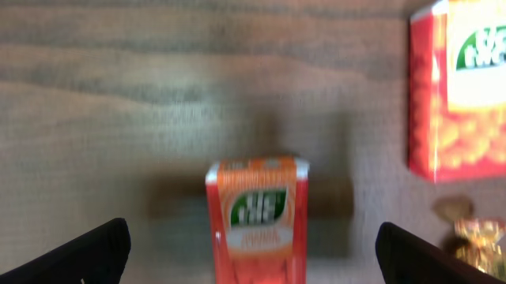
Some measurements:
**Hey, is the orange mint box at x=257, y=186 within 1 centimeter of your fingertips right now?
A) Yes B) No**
B

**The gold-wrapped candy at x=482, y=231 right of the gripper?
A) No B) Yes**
B

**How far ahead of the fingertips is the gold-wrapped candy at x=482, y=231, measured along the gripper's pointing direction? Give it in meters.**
0.011 meters

